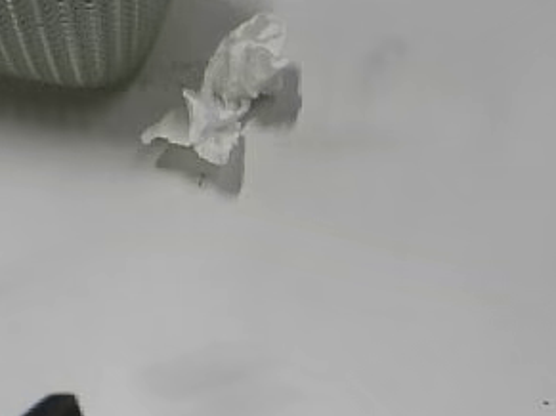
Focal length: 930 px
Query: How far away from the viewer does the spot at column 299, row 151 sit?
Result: 0.456 m
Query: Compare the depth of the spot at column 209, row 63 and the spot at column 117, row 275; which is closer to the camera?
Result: the spot at column 117, row 275
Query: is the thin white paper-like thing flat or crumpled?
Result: crumpled up
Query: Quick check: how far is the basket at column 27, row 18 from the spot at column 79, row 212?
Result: 0.087 m
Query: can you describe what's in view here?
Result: a crumpled piece of thin white paper or tissue lies on a plain pale surface, casting a shadow. part of a ribbed, woven-looking container shows at the top left, and a small dark shape pokes in at the bottom left. the picture looks black and white, and most of the surface is empty.
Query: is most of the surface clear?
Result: yes, most of it is empty.
